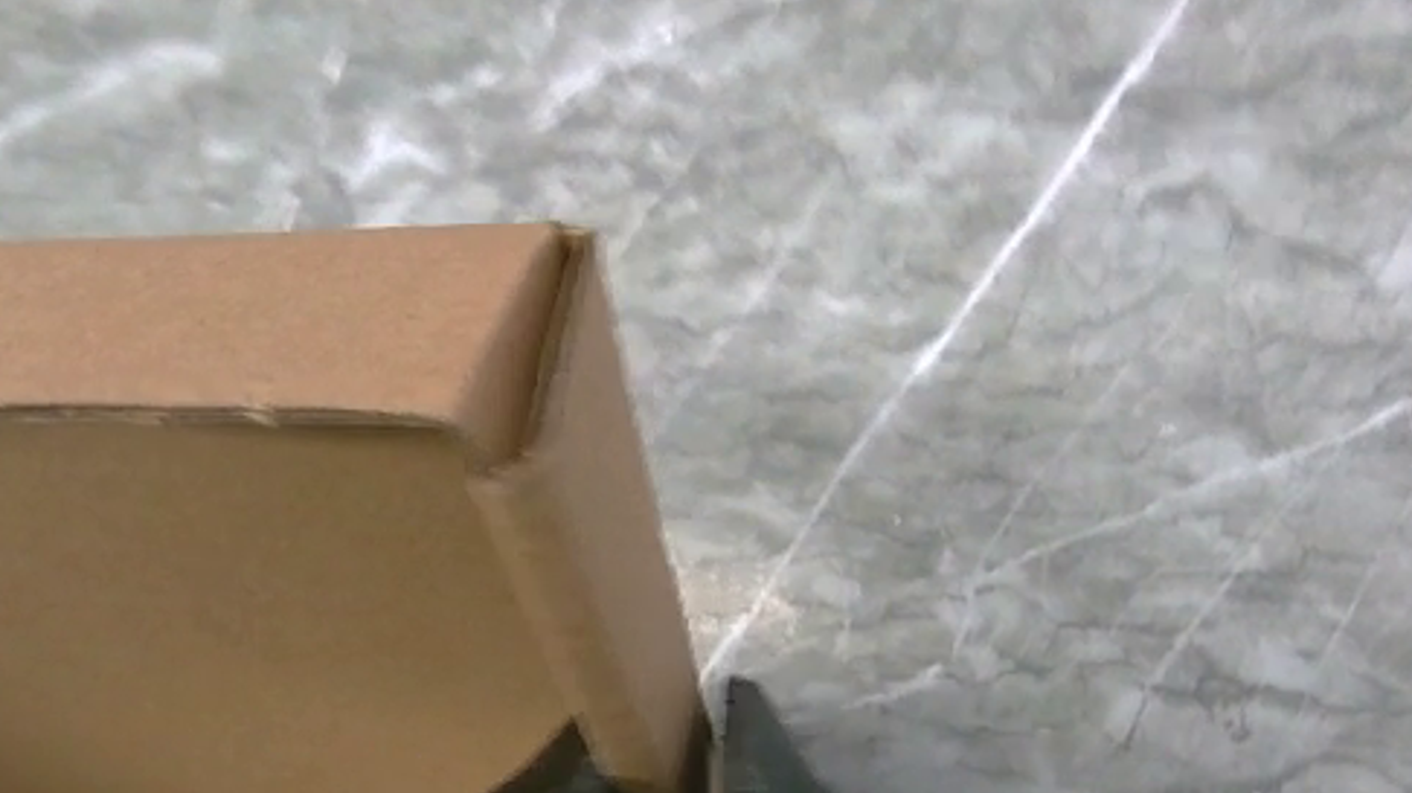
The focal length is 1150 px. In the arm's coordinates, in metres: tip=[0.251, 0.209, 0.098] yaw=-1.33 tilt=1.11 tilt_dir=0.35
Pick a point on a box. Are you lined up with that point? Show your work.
Box: at (207, 556)
Spot straight below the gripper: (680, 707)
Offset right in the picture ≈ -0.052 m
Offset up in the picture ≈ 0.017 m
Picture right, in the arm's axes = (cos(yaw), sin(yaw)) = (cos(-1.33), sin(-1.33)) = (0.238, -0.971)
Picture up, in the arm's axes = (-sin(yaw), cos(yaw)) = (0.971, 0.238)
Move = offset right * picture right + offset up * picture up = -0.052 * (0.238, -0.971) + 0.017 * (0.971, 0.238) = (0.004, 0.055) m
New position = tip + move = (0.251, 0.209) + (0.004, 0.055) = (0.255, 0.264) m
Distance to move = sqrt(0.004^2 + 0.055^2) = 0.055 m
Lined up (within 0.02 m)? 0.055 >= 0.02, so no
